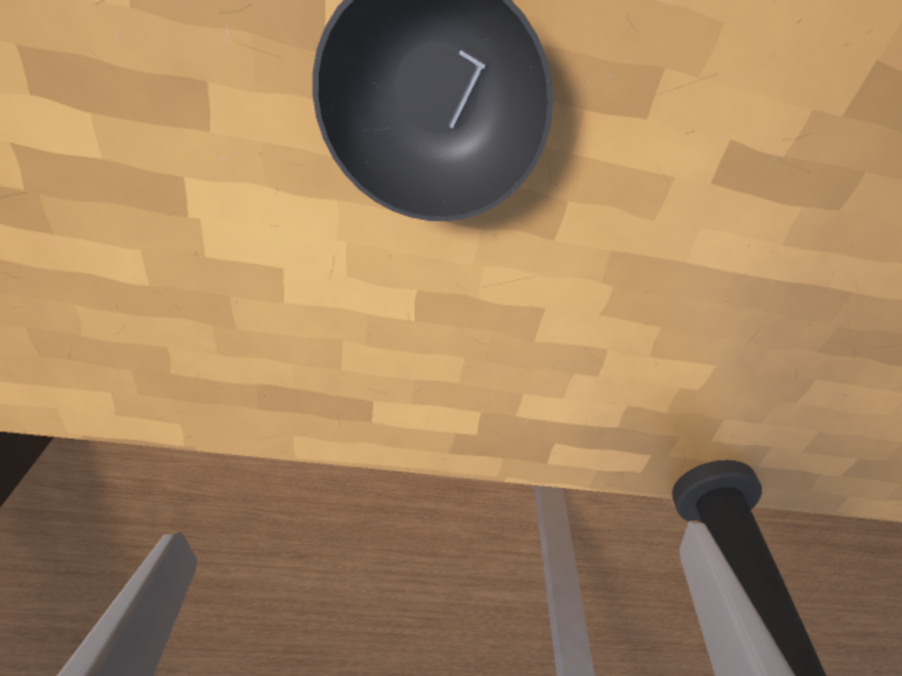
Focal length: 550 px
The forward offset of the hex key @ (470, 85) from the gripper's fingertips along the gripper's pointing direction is 29.6 centimeters.
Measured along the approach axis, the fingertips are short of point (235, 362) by 30.9 centimeters.
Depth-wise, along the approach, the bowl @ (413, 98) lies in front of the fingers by 30.0 centimeters.
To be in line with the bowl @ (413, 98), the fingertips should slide 3.1 centimeters left.
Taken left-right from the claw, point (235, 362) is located 19.9 centimeters left.
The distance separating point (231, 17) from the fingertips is 33.2 centimeters.
